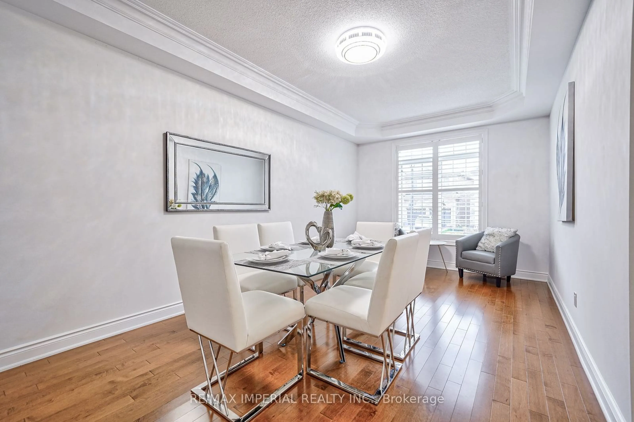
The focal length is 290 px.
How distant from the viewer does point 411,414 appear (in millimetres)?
1554

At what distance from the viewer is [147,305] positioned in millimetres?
2746

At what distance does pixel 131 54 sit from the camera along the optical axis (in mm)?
2613

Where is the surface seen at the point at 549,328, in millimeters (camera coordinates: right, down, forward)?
(2130, 1073, 2635)

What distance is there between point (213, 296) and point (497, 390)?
177 centimetres

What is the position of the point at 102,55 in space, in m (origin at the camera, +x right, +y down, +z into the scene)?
(-1.82, -1.31, 2.43)

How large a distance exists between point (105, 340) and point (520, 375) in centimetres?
315

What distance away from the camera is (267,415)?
1541 mm

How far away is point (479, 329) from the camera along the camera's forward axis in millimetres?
2639

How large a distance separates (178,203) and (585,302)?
355cm

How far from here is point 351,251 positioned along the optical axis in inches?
92.2

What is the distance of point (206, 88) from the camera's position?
10.6ft

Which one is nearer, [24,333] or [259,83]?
[24,333]

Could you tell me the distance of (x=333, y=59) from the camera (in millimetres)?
3105

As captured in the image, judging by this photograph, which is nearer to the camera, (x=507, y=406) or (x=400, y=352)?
(x=507, y=406)

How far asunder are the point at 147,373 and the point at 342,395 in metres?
1.30

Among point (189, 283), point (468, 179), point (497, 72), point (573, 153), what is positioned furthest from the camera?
point (468, 179)

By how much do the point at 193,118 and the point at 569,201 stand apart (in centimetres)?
371

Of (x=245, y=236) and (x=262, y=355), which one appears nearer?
(x=262, y=355)

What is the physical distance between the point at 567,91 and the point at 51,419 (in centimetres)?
437

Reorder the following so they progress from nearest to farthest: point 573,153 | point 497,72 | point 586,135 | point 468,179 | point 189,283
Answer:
point 189,283
point 586,135
point 573,153
point 497,72
point 468,179

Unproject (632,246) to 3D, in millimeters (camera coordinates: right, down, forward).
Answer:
(1375, 154, 1254)

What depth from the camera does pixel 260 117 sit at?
12.8 feet
